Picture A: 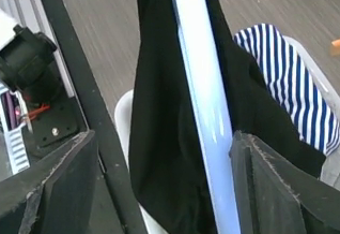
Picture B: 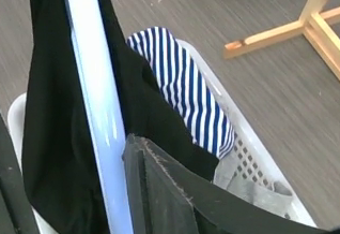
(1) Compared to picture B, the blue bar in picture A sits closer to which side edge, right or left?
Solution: right
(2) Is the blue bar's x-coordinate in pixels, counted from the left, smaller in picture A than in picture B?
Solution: no
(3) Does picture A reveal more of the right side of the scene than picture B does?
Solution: no
